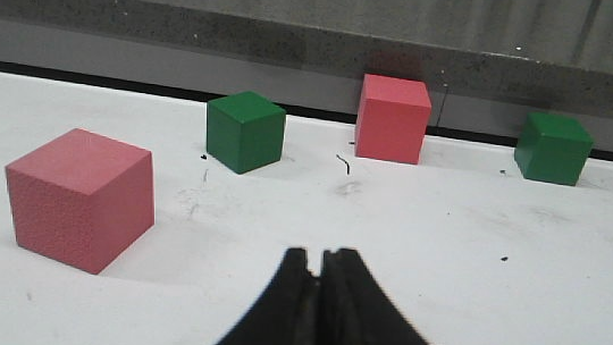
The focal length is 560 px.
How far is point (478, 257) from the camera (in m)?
0.41
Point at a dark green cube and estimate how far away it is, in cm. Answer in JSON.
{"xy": [244, 132], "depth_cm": 44.2}
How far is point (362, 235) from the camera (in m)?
0.41
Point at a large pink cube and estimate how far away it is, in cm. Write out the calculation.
Location: (81, 200)
Edges: (6, 174), (153, 223)
Apparent size = sqrt((153 - 6)**2 + (223 - 174)**2) = 155 px
Physical size ~ 9.5 cm
Distance = focal length * physical size / apparent size = 560 * 9.5 / 155 = 34.3 cm
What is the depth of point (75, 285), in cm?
32.9
